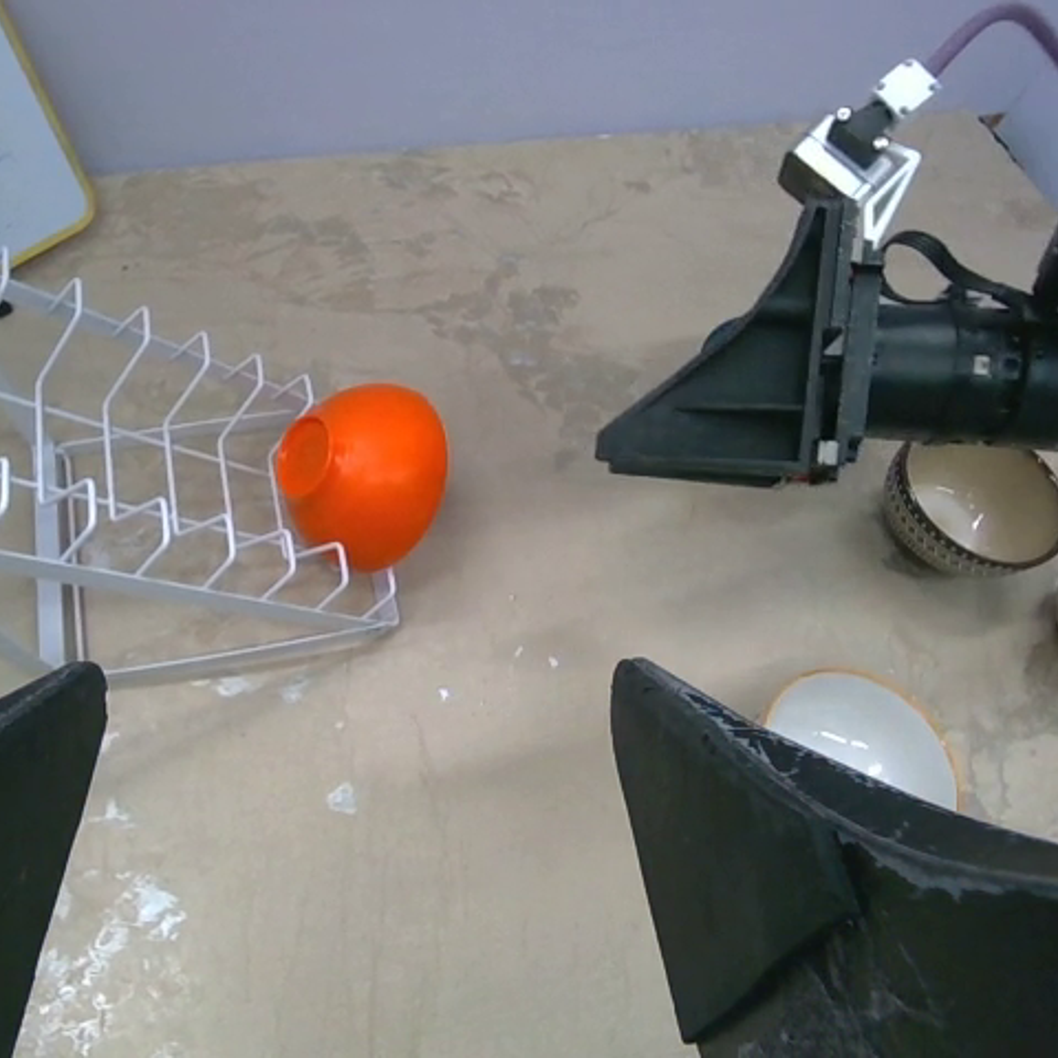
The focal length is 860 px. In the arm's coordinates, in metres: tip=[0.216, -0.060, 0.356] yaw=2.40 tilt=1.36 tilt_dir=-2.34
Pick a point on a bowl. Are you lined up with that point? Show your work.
Bowl: pixel (840, 715)
Where the gripper would land if lowered straight down: (313, 914)
Gap right in the picture ≈ 0.297 m
Gap up in the picture ≈ 0.102 m
Picture right, in the arm's axes = (cos(yaw), sin(yaw)) = (cos(2.40), sin(2.40)) = (-0.737, 0.675)
Picture up, in the arm's axes = (-sin(yaw), cos(yaw)) = (-0.675, -0.737)
Move = gap right × picture right + gap up × picture up = 0.297 × (-0.737, 0.675) + 0.102 × (-0.675, -0.737) = (-0.288, 0.125) m
New position = tip + move = (0.216, -0.060) + (-0.288, 0.125) = (-0.072, 0.065) m
Length of the move = √((-0.288)² + 0.125²) = 0.314 m
Lined up (within 0.02 m)? 0.314 ≥ 0.02, so no
